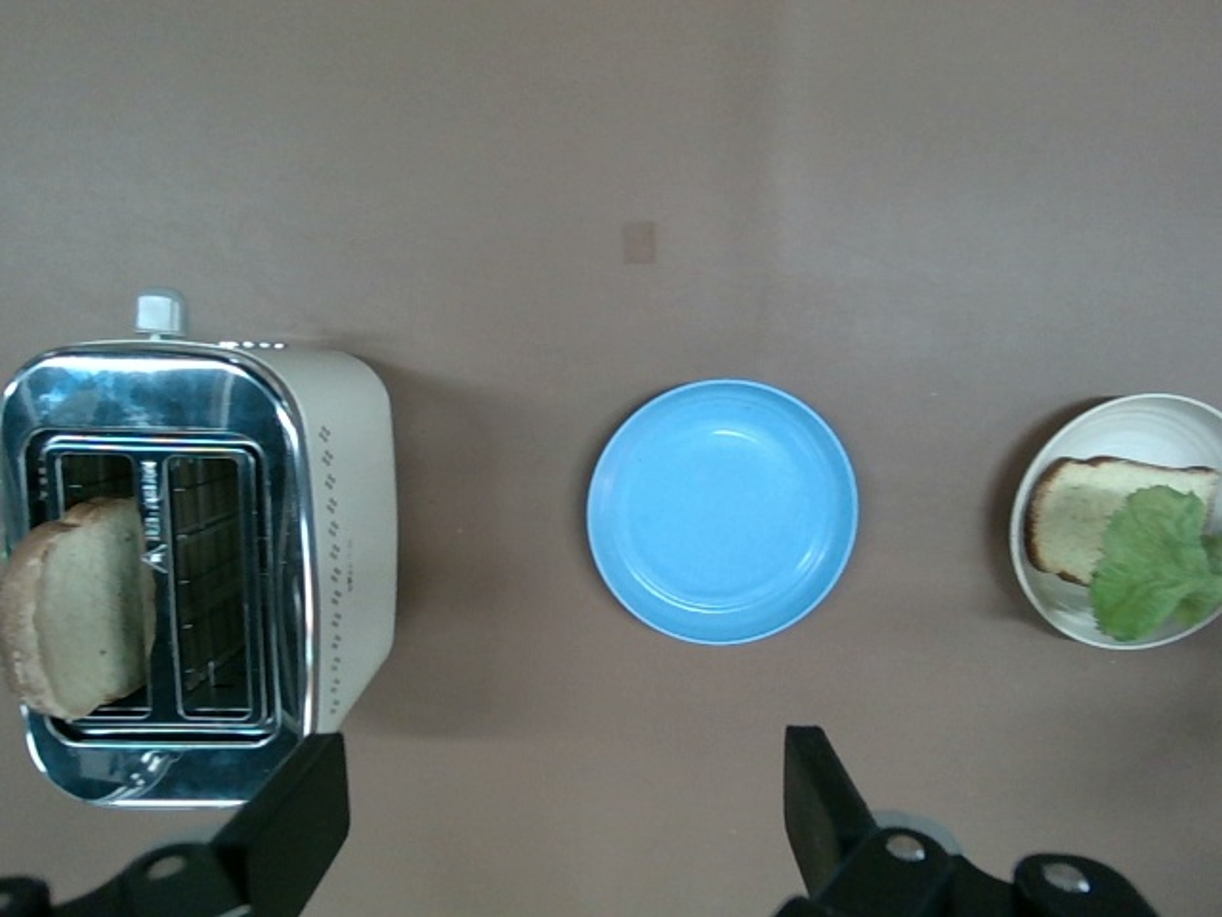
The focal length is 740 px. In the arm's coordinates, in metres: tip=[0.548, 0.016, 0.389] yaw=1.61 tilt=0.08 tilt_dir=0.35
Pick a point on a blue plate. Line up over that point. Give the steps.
Blue plate: pixel (722, 488)
Going straight down, the gripper lands at: (591, 465)
Offset right in the picture ≈ 0.097 m
Offset up in the picture ≈ -0.018 m
Picture right, in the arm's axes = (cos(yaw), sin(yaw)) = (cos(1.61), sin(1.61)) = (-0.039, 0.999)
Picture up, in the arm's axes = (-sin(yaw), cos(yaw)) = (-0.999, -0.039)
Move = offset right · picture right + offset up · picture up = 0.097 · (-0.039, 0.999) + (-0.018) · (-0.999, -0.039) = (0.014, 0.098) m
New position = tip + move = (0.548, 0.016) + (0.014, 0.098) = (0.562, 0.114) m
Length of the move = √(0.014² + 0.098²) = 0.099 m
Lined up before the move (within 0.02 m)? 0.099 ≥ 0.02, so no
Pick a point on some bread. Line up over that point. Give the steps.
Bread: pixel (79, 581)
Going straight down, the gripper lands at: (591, 465)
Offset right in the picture ≈ -0.246 m
Offset up in the picture ≈ -0.019 m
Picture right, in the arm's axes = (cos(yaw), sin(yaw)) = (cos(1.61), sin(1.61)) = (-0.039, 0.999)
Picture up, in the arm's axes = (-sin(yaw), cos(yaw)) = (-0.999, -0.039)
Move = offset right · picture right + offset up · picture up = -0.246 · (-0.039, 0.999) + (-0.019) · (-0.999, -0.039) = (0.029, -0.245) m
New position = tip + move = (0.548, 0.016) + (0.029, -0.245) = (0.577, -0.229) m
Length of the move = √(0.029² + (-0.245)²) = 0.247 m
Lined up before the move (within 0.02 m)? 0.247 ≥ 0.02, so no
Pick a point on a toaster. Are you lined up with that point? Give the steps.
Toaster: pixel (252, 449)
Going straight down, the gripper lands at: (591, 465)
Offset right in the picture ≈ -0.165 m
Offset up in the picture ≈ 0.040 m
Picture right, in the arm's axes = (cos(yaw), sin(yaw)) = (cos(1.61), sin(1.61)) = (-0.039, 0.999)
Picture up, in the arm's axes = (-sin(yaw), cos(yaw)) = (-0.999, -0.039)
Move = offset right · picture right + offset up · picture up = -0.165 · (-0.039, 0.999) + 0.040 · (-0.999, -0.039) = (-0.034, -0.166) m
New position = tip + move = (0.548, 0.016) + (-0.034, -0.166) = (0.514, -0.150) m
Length of the move = √((-0.034)² + (-0.166)²) = 0.169 m
Lined up (within 0.02 m)? 0.169 ≥ 0.02, so no
